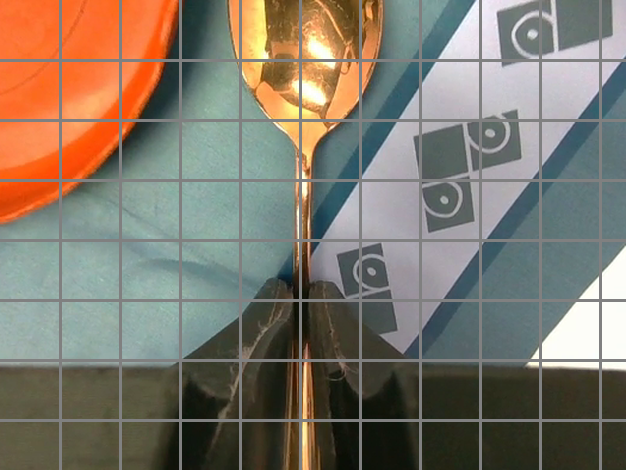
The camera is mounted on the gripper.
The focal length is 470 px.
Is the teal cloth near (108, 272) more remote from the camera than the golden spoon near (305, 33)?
Yep
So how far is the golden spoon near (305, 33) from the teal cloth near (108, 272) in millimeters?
I get 98 mm.
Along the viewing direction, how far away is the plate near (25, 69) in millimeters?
Depth: 135 mm.
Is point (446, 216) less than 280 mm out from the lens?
Yep
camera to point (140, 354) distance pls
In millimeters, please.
That's 160 mm.
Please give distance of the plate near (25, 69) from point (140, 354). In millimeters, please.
Best guess: 97 mm.
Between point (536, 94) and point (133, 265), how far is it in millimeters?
Around 135 mm.
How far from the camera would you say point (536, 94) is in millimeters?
I'd say 134 mm.
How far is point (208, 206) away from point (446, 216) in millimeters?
It's about 75 mm.
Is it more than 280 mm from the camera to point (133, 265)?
Nope
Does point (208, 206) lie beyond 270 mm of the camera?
Nope
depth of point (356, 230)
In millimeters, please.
I'd say 147 mm.
